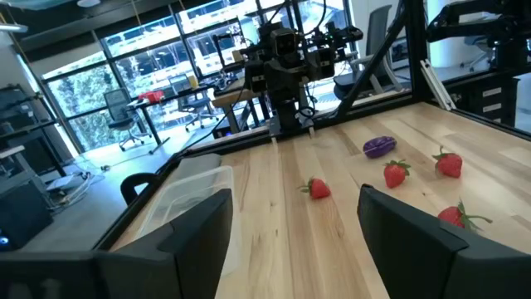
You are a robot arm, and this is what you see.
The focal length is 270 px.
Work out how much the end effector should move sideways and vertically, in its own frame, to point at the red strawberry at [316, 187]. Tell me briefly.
Go 0.067 m to the right and 0.147 m down.
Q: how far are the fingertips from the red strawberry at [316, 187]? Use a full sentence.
From the fingertips, the distance to the red strawberry at [316, 187] comes to 0.336 m.
